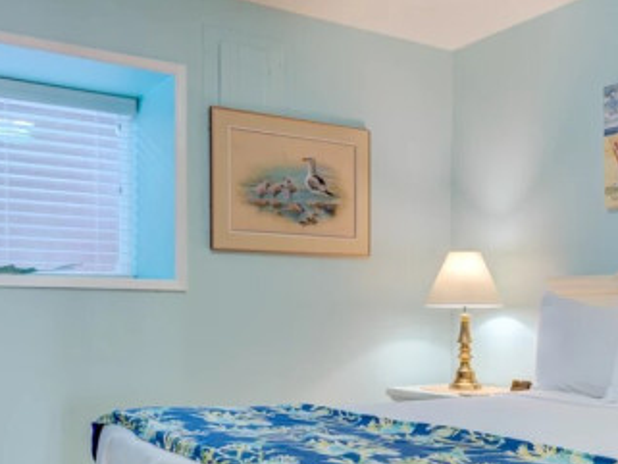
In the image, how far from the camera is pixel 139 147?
4181mm

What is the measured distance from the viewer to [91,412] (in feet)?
11.9

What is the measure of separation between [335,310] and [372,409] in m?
1.35

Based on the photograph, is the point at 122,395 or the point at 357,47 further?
the point at 357,47

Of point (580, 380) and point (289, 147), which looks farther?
point (289, 147)

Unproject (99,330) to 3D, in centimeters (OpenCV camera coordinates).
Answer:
(-87, 42, 368)

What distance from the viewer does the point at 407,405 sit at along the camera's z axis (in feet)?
9.71

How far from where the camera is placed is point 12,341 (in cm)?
352

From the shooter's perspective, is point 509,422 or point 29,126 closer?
point 509,422

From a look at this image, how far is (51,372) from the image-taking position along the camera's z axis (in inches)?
141

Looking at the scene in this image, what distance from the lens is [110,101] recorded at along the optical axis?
418cm

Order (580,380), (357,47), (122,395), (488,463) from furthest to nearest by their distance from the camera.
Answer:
(357,47) > (122,395) > (580,380) > (488,463)

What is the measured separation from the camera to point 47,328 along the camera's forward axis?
358 cm

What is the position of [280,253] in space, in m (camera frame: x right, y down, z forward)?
(-0.13, 0.11, 4.11)

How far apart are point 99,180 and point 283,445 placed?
8.02 feet

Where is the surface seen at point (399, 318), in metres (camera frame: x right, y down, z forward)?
(0.48, 0.46, 4.44)

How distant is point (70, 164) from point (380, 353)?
174 cm

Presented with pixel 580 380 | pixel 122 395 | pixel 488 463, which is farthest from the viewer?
pixel 122 395

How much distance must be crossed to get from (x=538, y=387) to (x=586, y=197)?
3.20ft

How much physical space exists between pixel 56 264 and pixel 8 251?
209 millimetres

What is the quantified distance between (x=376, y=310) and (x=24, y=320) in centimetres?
169

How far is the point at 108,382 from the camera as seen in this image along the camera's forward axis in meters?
3.68

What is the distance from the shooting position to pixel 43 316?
3.58 metres
